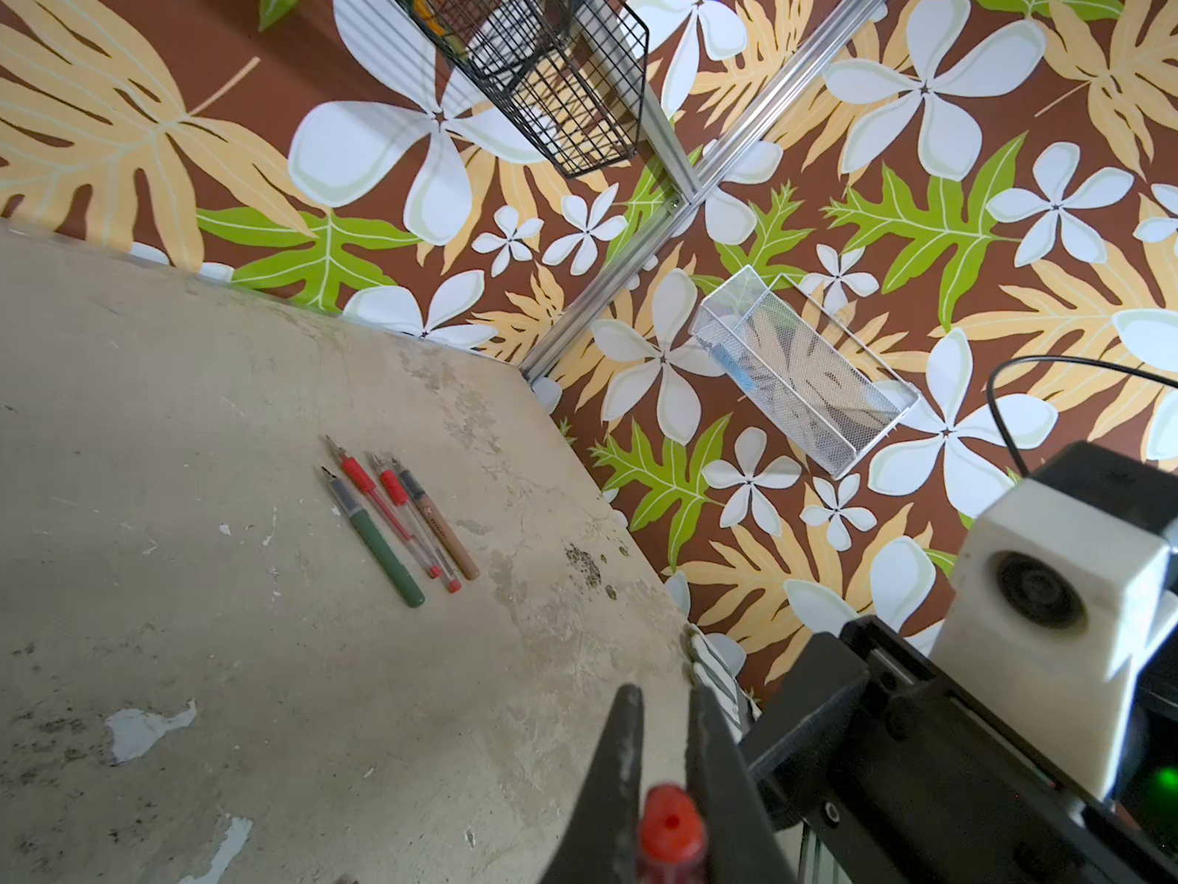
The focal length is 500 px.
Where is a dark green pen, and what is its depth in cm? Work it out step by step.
Pixel: (359, 517)
Edge pixels: (324, 467), (419, 605)
Size in the image = sqrt((419 - 324)^2 + (605 - 467)^2) = 168 px
Physical size ≈ 12.3 cm
Depth = focal length * physical size / size in the image = 500 * 12.3 / 168 = 36.6 cm
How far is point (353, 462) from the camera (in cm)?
39.4
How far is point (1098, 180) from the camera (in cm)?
59.8
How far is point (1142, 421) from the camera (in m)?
0.570
